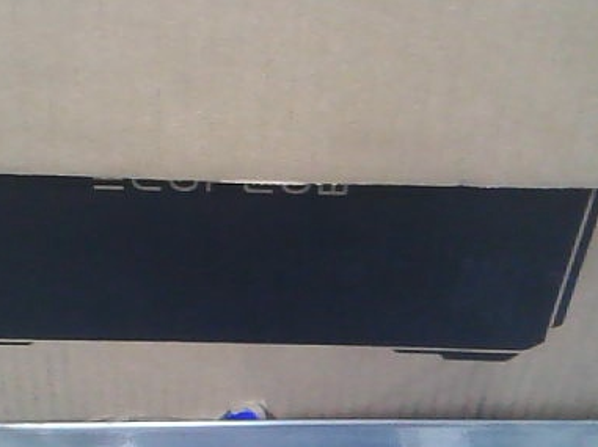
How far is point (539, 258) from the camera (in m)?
0.270
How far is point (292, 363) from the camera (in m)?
0.292
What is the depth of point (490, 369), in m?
0.295
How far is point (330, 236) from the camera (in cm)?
26.2
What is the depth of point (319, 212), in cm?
25.8
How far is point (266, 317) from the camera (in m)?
0.281
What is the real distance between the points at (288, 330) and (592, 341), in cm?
11.4
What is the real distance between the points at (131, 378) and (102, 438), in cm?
3.0
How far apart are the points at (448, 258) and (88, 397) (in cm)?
14.5
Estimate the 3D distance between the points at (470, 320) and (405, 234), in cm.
4.7
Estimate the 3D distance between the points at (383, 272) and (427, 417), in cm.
7.3
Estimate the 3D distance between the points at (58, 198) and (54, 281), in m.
0.034
